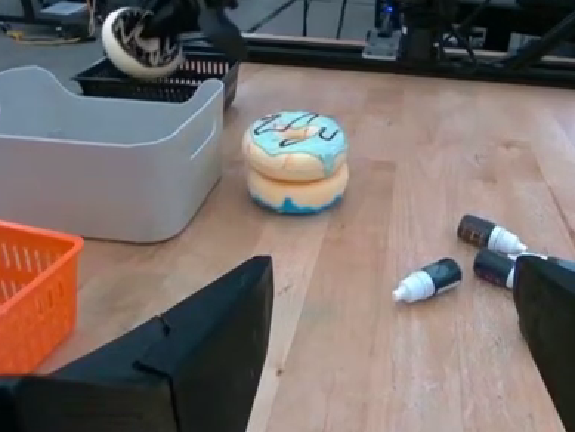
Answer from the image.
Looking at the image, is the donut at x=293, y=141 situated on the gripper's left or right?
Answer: Left
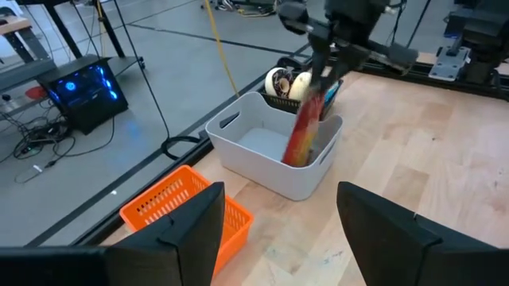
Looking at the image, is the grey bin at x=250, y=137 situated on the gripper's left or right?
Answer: Left
